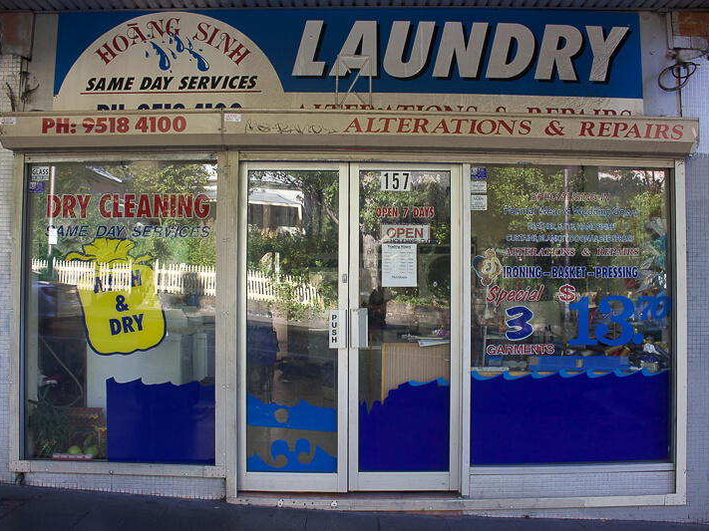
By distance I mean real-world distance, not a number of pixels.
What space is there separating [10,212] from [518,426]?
14.9 feet

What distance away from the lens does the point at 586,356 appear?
3.59 m

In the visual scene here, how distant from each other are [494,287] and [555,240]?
0.64 meters

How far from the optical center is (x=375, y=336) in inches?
142

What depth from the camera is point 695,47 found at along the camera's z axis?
360 cm

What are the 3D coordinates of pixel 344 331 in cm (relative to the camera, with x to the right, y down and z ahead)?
(-8, 53, 355)

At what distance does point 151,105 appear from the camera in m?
3.68

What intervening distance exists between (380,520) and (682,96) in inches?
163

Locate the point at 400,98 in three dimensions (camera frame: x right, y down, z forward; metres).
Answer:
(0.38, -1.37, 3.60)

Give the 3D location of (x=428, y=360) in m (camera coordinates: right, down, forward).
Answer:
(0.61, 0.78, 3.62)

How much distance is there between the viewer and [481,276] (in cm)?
357

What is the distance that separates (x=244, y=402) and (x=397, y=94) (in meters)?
2.81

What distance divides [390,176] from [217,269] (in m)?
1.58

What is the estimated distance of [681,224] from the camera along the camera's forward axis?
137 inches

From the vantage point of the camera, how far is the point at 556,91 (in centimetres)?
363

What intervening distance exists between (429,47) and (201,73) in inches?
74.3

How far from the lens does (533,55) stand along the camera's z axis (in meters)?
3.63

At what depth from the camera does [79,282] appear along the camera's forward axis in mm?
3745
